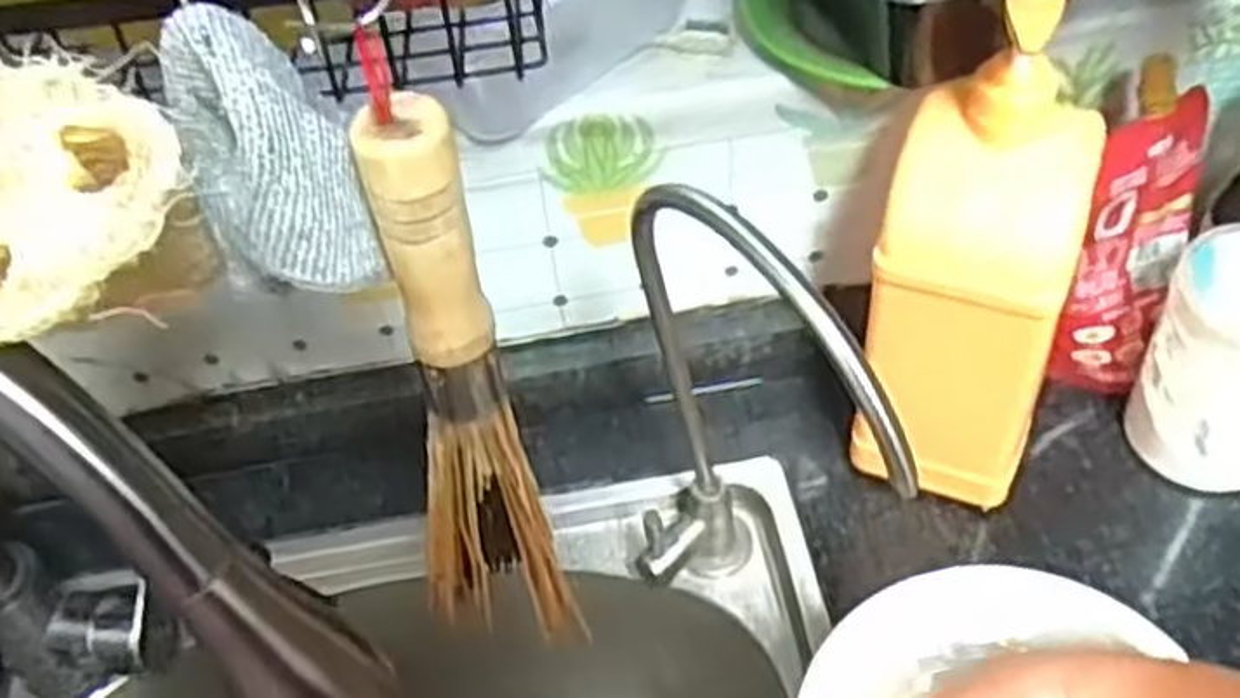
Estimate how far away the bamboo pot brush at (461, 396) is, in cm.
41.3
